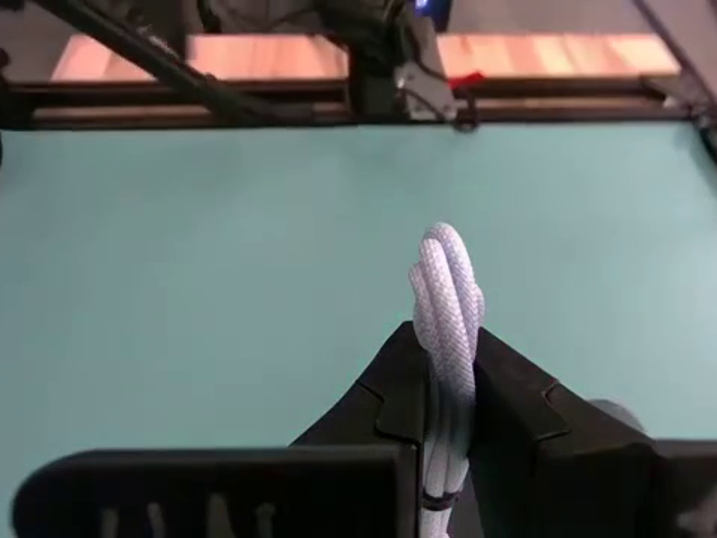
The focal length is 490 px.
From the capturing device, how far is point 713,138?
0.48 meters

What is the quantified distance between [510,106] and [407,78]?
12.6 centimetres

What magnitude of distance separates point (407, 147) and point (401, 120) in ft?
0.11

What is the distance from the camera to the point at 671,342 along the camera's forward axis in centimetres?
36.9

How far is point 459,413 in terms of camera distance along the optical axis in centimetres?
8.1

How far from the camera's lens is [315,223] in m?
0.43

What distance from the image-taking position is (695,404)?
0.34 meters

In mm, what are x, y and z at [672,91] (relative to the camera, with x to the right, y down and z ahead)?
(359, -203, 518)

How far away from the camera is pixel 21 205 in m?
0.45

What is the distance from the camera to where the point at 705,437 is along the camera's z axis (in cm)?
33.0

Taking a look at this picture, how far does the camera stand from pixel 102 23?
0.41 metres

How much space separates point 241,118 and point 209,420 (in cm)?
29.1

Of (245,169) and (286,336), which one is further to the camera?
(245,169)

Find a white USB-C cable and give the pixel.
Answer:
[445, 307]

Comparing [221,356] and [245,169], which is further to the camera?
[245,169]

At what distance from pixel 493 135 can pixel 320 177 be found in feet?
0.61

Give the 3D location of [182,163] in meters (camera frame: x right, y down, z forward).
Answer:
(-0.164, -0.099, 0.471)
